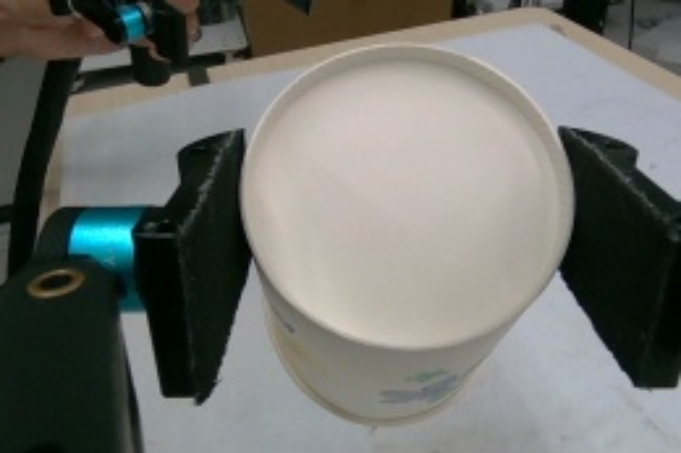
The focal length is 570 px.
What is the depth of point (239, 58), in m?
1.949
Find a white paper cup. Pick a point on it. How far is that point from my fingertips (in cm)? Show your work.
Where the fingertips would meet: at (400, 236), depth ≈ 11.2 cm
White paper cup: at (396, 234), depth ≈ 9.4 cm
Forward = object depth - fingertip depth = 9.4 - 11.2 = -1.8 cm
Right of the fingertips ≈ -0.2 cm
Down from the fingertips ≈ -0.1 cm
Total distance = √(forward² + right² + down²) = √((-1.8)² + (-0.2)² + (-0.1)²) = 1.8 cm
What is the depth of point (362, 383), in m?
0.102
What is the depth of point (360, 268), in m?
0.092
